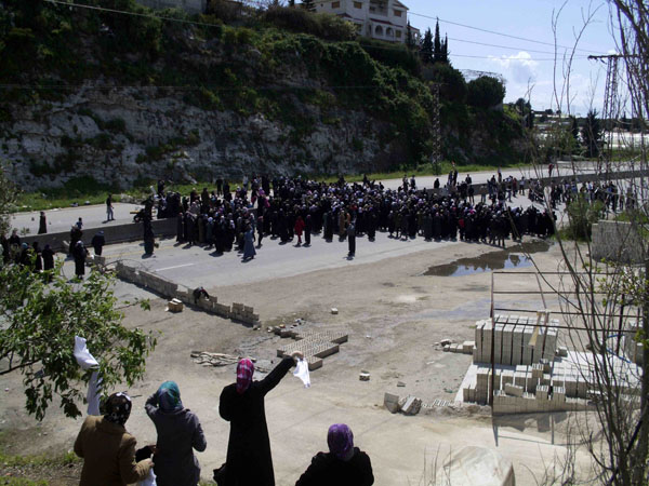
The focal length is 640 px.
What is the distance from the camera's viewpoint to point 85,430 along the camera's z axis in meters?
4.62

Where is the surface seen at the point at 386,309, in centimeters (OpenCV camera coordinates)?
(162, 174, 1669)

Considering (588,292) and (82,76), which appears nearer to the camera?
(588,292)

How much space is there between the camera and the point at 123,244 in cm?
2447

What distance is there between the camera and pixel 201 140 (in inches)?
1683

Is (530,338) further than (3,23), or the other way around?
(3,23)

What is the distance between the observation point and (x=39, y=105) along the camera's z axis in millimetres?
36156

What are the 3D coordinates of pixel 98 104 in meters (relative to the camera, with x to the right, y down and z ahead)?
(-13.81, -8.51, 39.12)

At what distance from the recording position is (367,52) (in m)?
61.9

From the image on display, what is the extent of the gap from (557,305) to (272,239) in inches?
480

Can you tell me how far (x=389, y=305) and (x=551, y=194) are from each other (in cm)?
1226

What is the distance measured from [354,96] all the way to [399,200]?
1166 inches

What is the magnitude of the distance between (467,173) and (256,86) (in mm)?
20322

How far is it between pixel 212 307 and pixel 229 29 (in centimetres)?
3759

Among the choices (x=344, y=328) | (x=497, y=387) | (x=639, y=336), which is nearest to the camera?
(x=639, y=336)

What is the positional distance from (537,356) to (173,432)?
8.43 meters

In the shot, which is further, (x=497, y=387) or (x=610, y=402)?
(x=497, y=387)

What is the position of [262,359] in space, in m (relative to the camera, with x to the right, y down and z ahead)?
(-1.28, 2.39, 13.14)

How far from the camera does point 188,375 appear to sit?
12.2 meters

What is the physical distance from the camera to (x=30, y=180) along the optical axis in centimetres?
3425

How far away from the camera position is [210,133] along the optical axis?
4369cm

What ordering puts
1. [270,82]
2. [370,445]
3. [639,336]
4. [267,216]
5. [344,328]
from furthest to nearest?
[270,82] → [267,216] → [344,328] → [370,445] → [639,336]

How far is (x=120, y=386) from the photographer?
1125 centimetres
